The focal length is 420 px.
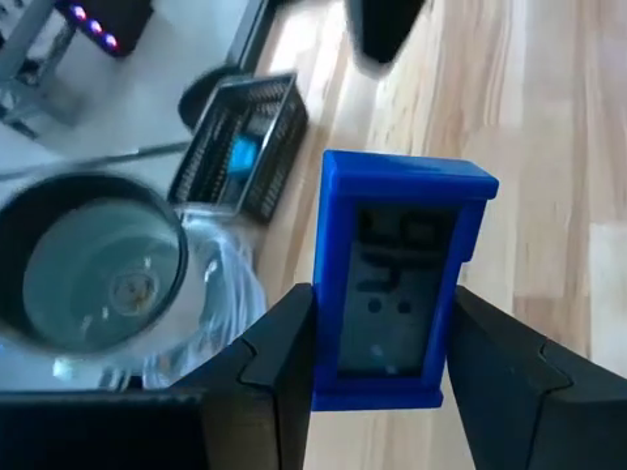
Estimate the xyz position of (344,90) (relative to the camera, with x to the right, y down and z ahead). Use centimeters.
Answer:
(3.3, -15.3, 44.8)

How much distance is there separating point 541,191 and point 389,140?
14.3 centimetres

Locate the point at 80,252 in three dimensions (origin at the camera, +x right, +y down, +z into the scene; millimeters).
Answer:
(-158, 12, 296)

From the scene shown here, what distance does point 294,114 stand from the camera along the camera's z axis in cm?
43.2

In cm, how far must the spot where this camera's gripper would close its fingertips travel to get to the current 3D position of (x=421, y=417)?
19.7

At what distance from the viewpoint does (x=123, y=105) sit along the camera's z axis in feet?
9.353

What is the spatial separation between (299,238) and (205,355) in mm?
129

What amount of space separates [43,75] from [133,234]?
11.280 feet

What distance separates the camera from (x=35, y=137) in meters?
3.414

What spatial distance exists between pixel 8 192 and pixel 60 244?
3.591m

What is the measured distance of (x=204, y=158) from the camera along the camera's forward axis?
1.515ft

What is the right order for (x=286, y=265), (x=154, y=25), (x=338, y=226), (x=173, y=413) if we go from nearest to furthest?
(x=173, y=413)
(x=338, y=226)
(x=286, y=265)
(x=154, y=25)

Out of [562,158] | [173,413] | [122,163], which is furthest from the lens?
[122,163]

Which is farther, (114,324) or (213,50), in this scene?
(213,50)

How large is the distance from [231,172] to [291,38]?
0.702 ft

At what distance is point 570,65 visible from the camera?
1.041 feet

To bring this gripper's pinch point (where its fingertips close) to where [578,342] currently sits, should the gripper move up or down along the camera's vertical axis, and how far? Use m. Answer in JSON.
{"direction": "down", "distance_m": 0.044}

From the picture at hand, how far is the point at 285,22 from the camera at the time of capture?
570 mm

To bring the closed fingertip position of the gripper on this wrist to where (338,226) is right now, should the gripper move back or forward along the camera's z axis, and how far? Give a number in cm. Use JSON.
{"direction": "back", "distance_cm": 2.3}

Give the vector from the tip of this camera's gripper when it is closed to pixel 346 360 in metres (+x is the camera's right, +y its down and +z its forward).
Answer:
(-0.009, 0.009, -0.011)

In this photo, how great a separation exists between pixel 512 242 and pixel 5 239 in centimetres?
31.6

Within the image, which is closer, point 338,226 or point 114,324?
point 338,226

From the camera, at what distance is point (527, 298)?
265mm

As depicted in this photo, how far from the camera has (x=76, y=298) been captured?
300 millimetres

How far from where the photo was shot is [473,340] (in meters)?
0.079

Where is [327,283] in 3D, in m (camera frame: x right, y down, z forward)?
(0.003, 0.010, 0.090)

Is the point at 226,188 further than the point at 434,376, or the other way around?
the point at 226,188
